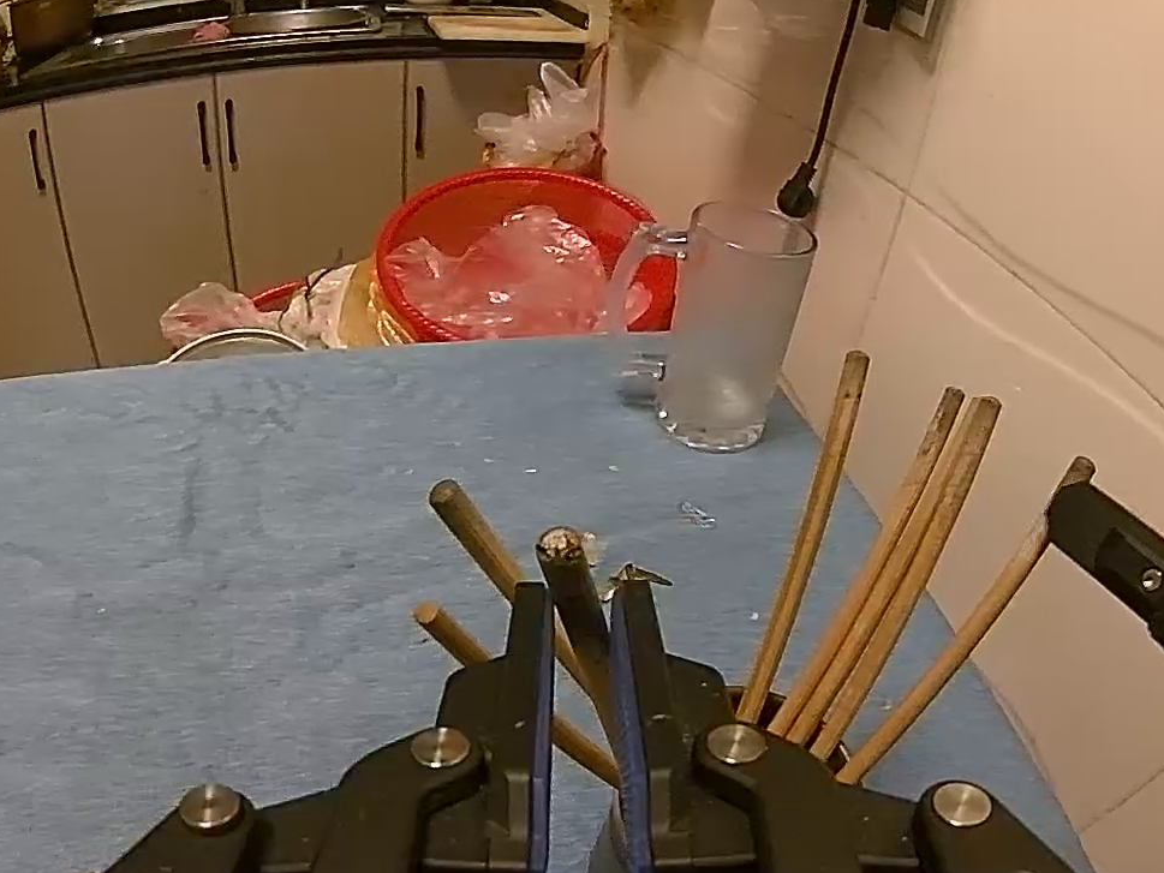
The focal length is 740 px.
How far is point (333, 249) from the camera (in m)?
1.432
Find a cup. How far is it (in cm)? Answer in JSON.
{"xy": [740, 259], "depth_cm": 41.3}
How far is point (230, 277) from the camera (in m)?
1.407
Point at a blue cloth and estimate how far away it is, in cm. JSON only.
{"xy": [93, 590], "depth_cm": 33.2}
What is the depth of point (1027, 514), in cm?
43.9
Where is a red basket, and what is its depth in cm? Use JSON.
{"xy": [453, 210], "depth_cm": 86.4}
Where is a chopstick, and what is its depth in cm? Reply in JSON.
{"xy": [1081, 471], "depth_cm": 16.3}
